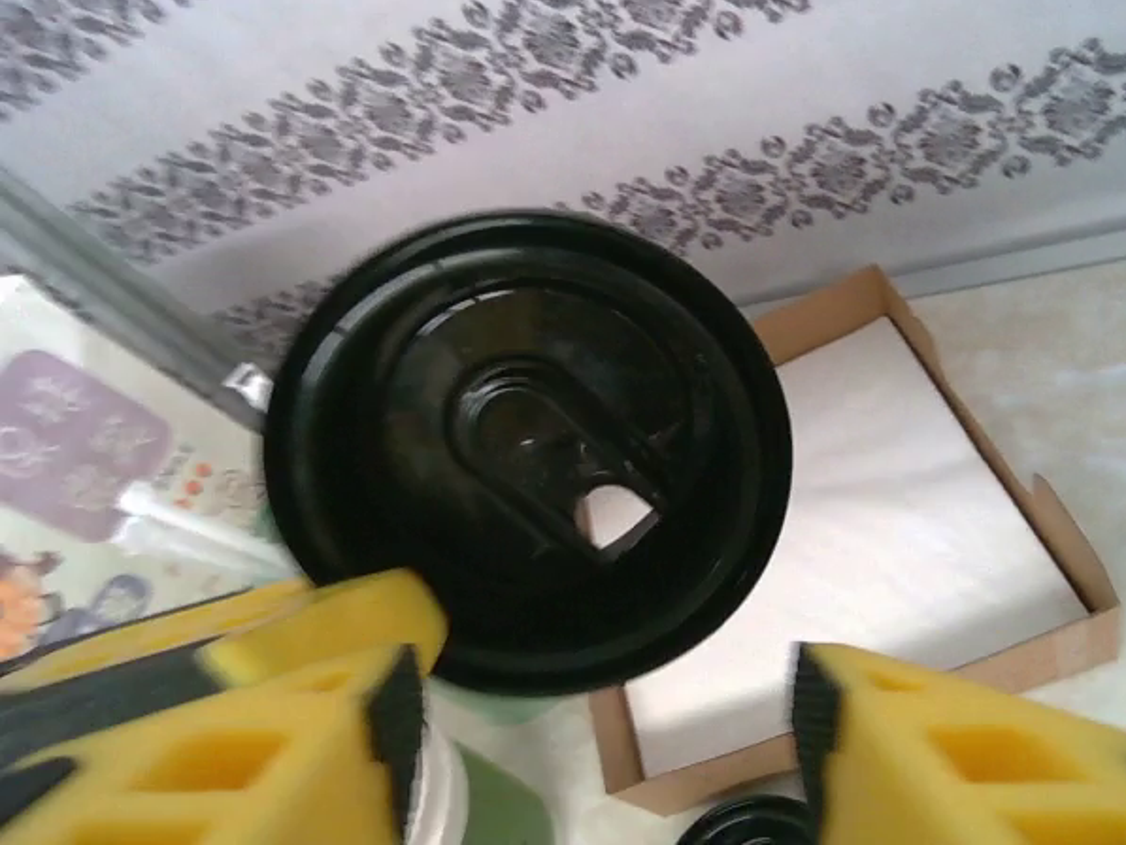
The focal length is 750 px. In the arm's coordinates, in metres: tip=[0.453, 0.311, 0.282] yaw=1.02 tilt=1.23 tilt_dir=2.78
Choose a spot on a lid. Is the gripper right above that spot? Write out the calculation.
Lid: pixel (529, 440)
Spot straight below the gripper: below the picture
Error right in the picture ≈ -0.023 m
Error up in the picture ≈ 0.057 m
Picture right, in the arm's axes = (cos(yaw), sin(yaw)) = (cos(1.02), sin(1.02)) = (0.523, 0.852)
Picture up, in the arm's axes = (-sin(yaw), cos(yaw)) = (-0.852, 0.523)
Move = error right · picture right + error up · picture up = -0.023 · (0.523, 0.852) + 0.057 · (-0.852, 0.523) = (-0.061, 0.010) m
New position = tip + move = (0.453, 0.311) + (-0.061, 0.010) = (0.392, 0.321) m
Distance to move = √((-0.061)² + 0.010²) = 0.062 m
Lined up (within 0.02 m)? 0.062 ≥ 0.02, so no
